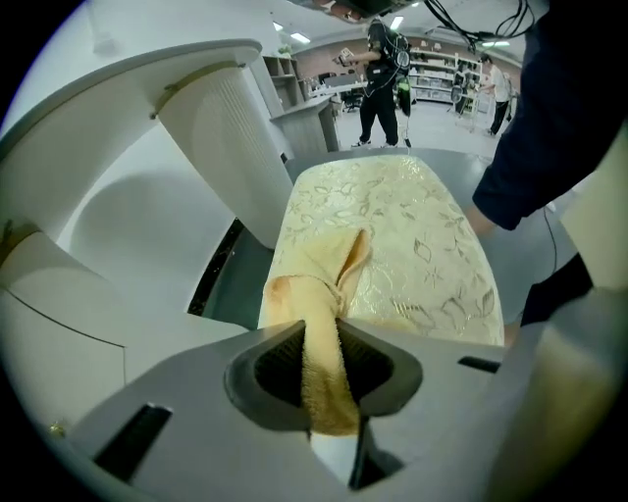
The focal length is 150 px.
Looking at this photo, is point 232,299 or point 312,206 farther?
point 232,299

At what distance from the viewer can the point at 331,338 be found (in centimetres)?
9.7

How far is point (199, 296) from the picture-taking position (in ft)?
2.112

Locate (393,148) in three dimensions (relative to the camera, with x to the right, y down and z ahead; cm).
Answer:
(63.4, -81.6, 99.4)

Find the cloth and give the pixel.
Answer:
[319, 323]

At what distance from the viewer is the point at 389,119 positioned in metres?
1.127

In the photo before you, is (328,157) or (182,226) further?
(328,157)

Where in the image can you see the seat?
(411, 246)

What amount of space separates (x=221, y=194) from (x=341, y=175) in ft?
1.420

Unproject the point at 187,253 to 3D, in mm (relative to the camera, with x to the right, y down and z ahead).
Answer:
(-627, 26, 591)

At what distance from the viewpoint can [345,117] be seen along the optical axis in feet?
9.357

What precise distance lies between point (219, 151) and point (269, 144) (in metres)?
0.174

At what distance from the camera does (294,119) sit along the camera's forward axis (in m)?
1.050

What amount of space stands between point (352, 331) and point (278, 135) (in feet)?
5.269

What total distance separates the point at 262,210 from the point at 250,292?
1.282ft

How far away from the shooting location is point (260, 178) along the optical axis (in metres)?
0.437

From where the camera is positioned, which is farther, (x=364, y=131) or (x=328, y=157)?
(x=364, y=131)

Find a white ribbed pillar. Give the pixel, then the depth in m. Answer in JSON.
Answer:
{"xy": [235, 147], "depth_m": 0.332}

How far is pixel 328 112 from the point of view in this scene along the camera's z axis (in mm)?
1349

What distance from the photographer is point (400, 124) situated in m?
2.023
